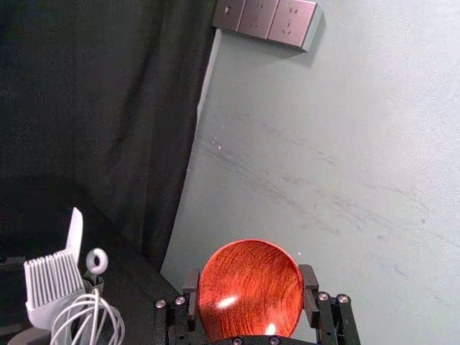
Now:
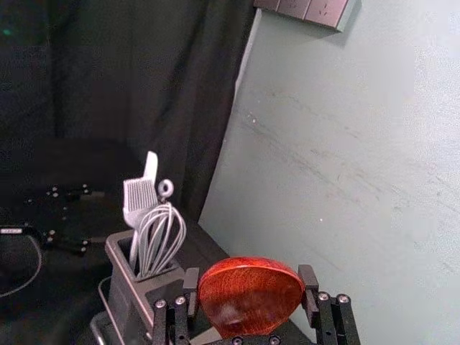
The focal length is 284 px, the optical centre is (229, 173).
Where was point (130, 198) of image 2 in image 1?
[35, 287]
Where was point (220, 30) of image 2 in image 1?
[177, 52]
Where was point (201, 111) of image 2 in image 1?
[161, 139]
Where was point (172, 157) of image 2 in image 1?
[131, 191]
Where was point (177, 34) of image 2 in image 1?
[128, 56]
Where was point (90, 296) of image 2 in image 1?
out of view
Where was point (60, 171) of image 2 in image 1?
out of view
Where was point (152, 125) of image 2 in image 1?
[104, 157]
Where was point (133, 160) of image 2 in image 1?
[81, 199]
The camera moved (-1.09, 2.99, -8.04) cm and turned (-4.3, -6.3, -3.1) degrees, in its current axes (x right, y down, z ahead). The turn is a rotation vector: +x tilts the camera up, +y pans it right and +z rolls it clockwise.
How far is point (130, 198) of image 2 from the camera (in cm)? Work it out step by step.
Match in image 1: (35, 287)
Lens distortion: small
With the camera's turn undone = (35, 287) rotated by (4.3, 6.3, 3.1) degrees = (77, 248)
Shift in x = 77 − 130 = -53 px
Pixels from centre = 77 − 229 = -152 px
Depth = (focal length × move right − pixels from centre × move ahead) / shift = (284 × (-1.09) − (-152) × (-8.04)) / (-53) = (-309.56 − 1222.08) / (-53) = -1531.64 / (-53) = 28.9 cm
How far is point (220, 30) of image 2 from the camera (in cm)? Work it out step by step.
Match in image 1: (177, 52)
Lens distortion: small
With the camera's turn undone = (177, 52) rotated by (4.3, 6.3, 3.1) degrees = (215, 26)
Shift in x = 215 − 220 = -5 px, too small to triangulate
Estimated depth ≈ 78.4 cm
